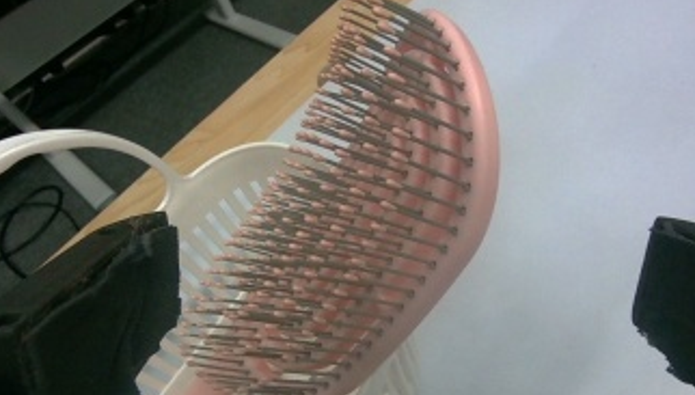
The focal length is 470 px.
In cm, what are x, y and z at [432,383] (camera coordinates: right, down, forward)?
(4.0, 8.7, 21.5)

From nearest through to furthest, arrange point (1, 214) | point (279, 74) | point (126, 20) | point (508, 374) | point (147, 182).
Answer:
point (508, 374) → point (147, 182) → point (279, 74) → point (1, 214) → point (126, 20)

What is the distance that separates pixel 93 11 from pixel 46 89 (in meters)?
0.521

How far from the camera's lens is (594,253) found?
0.232 metres

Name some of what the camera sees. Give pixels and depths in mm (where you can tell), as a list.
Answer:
- pink hairbrush [411, 171]
- white slatted basket [229, 184]: 201 mm

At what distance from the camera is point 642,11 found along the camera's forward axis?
328 mm

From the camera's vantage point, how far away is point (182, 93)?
1.578 meters

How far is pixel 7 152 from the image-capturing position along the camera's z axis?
0.141 metres

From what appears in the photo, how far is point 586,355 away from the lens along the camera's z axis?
20.4cm

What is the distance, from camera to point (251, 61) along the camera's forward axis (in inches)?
62.46

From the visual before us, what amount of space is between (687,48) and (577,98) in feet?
0.258

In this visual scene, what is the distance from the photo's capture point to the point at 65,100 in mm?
1733

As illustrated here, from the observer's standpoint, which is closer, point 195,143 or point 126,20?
point 195,143

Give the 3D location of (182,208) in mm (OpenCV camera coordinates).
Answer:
(-66, 5, 191)

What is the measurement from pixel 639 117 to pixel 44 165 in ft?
5.580

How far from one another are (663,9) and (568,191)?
0.173m

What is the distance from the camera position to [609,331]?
208 mm

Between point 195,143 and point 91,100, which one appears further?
point 91,100
